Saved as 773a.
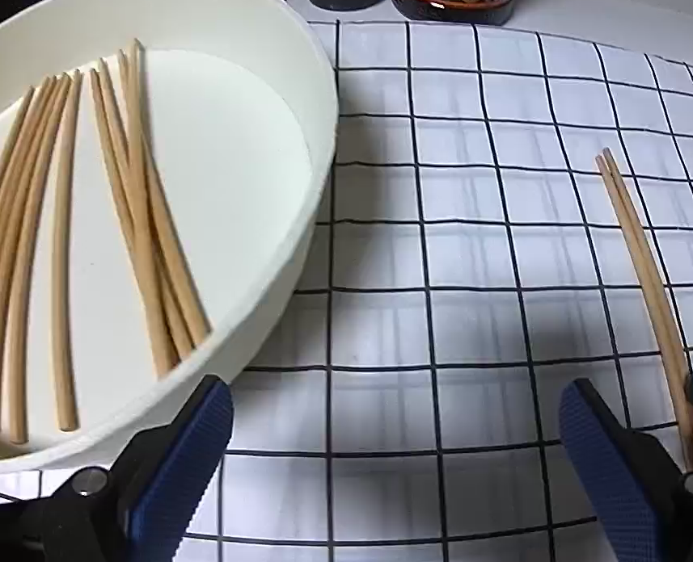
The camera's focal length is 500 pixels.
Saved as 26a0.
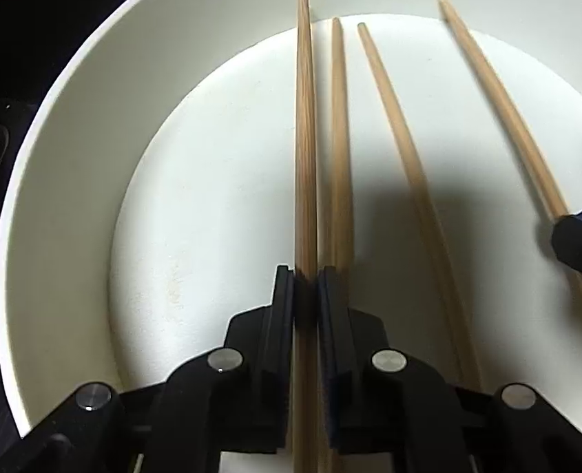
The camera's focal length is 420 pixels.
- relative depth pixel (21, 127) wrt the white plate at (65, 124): 75 mm
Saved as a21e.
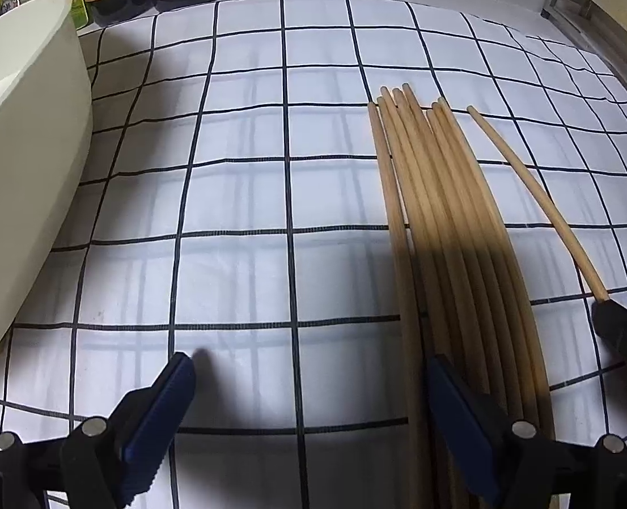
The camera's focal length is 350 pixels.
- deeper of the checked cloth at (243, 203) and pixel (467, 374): the checked cloth at (243, 203)
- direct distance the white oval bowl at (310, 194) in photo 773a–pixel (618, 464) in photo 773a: 124 mm
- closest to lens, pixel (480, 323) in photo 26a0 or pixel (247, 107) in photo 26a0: pixel (480, 323) in photo 26a0
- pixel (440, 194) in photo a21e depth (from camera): 150 mm
